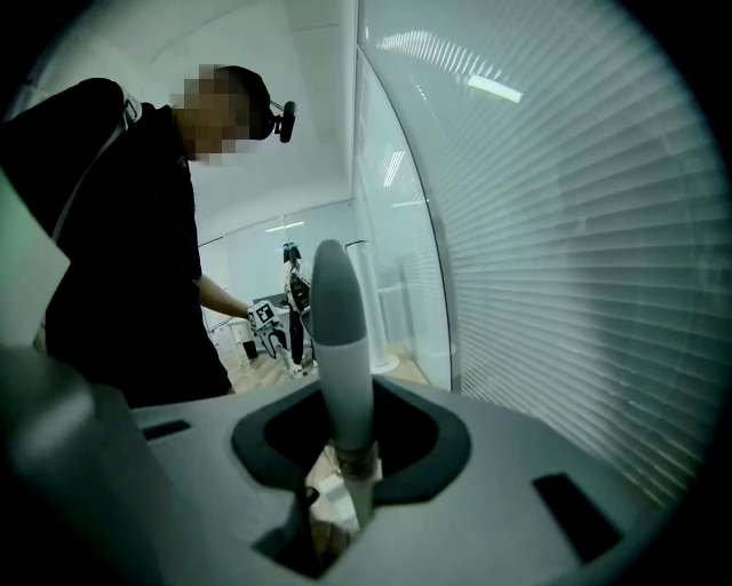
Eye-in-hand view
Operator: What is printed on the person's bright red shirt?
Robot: The shirt is black, not red.
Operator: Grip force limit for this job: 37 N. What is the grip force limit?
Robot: 37 N
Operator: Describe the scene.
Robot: A fisheye view shows a person in dark clothes and a cap with a device on it, standing in a pale room and holding a device with a square black-and-white marker. A rounded grey-tipped object stands up in the foreground, in a dark-edged opening of a grey surface. Horizontal blinds show behind a glassy wall on the right, and a robot-like figure stands in the background.
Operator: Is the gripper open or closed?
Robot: I can't tell for certain, because the gripper's jaws aren't clearly shown in this view.
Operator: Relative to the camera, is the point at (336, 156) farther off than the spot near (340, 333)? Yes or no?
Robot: Yes
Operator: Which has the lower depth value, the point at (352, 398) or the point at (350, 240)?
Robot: point at (352, 398)
